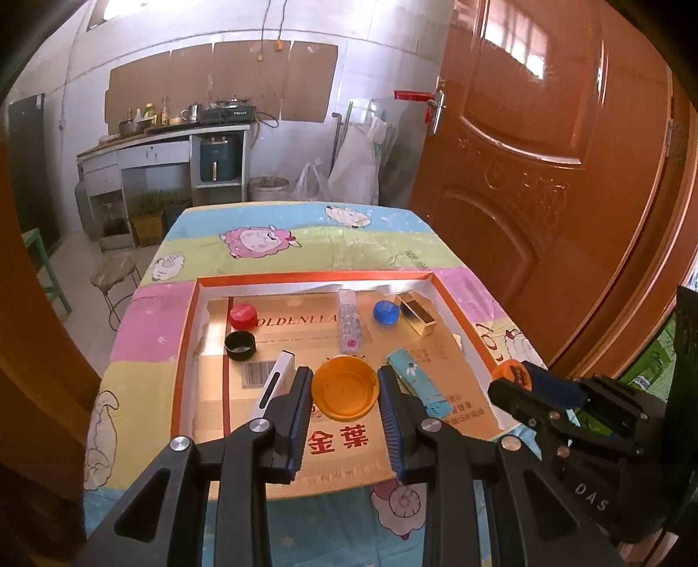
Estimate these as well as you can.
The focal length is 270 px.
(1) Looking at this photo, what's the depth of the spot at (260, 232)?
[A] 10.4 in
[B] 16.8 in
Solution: B
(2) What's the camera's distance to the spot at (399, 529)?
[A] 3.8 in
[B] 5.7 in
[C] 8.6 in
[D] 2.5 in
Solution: B
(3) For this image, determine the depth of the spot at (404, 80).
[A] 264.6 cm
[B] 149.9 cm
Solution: B
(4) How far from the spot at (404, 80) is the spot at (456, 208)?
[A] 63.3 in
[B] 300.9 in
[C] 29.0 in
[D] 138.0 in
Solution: A
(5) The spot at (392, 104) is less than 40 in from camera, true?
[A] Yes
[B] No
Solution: B
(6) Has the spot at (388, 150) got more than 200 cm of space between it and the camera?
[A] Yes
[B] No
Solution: B
